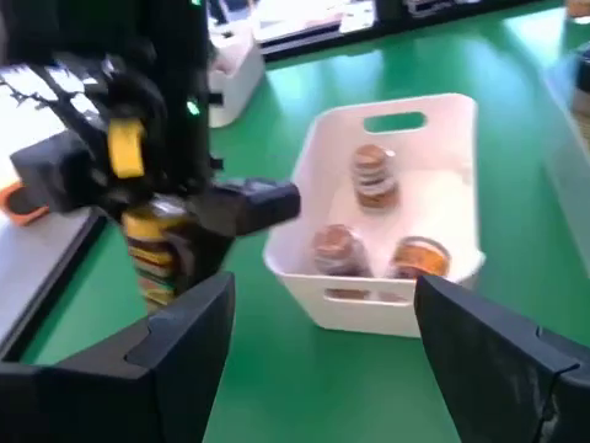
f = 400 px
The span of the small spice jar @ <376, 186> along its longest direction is 6.3 cm.
